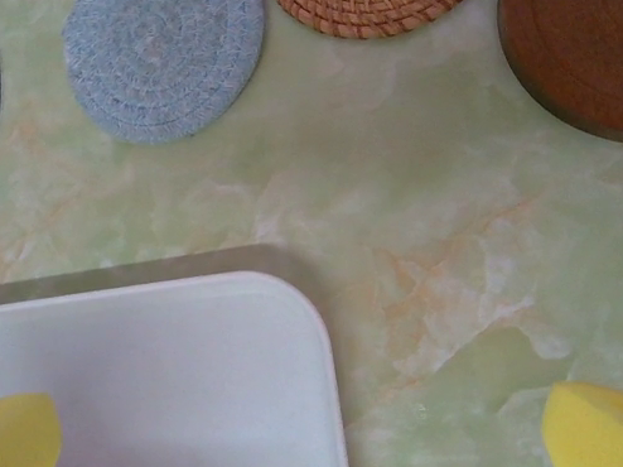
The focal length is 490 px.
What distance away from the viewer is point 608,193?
185 millimetres

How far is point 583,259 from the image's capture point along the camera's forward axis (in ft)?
0.608

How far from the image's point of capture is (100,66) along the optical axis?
0.757 feet

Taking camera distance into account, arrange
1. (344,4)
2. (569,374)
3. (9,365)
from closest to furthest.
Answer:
(569,374) < (344,4) < (9,365)

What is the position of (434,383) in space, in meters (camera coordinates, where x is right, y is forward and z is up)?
(0.048, 0.194, -0.058)

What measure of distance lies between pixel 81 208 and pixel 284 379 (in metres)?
0.128

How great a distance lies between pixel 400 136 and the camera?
0.665ft

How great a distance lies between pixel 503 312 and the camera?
19.0 cm

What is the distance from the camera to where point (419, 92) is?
20.2 cm

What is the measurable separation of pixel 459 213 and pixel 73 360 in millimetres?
185

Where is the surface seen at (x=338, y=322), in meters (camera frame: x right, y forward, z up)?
(0.011, 0.204, -0.036)

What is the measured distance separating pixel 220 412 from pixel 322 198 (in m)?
0.100

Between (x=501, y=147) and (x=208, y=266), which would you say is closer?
(x=501, y=147)

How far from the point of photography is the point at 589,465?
0.270 feet

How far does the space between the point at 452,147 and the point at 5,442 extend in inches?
6.87

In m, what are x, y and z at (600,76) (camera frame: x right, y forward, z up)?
(0.106, 0.180, 0.057)

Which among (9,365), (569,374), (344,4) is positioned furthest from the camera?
(9,365)

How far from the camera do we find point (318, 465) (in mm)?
198

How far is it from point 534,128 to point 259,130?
11.2 cm

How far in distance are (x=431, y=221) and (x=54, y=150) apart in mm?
186

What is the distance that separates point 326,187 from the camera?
0.208 metres

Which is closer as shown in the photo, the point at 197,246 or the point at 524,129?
the point at 524,129

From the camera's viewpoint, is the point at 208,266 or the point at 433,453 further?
the point at 208,266
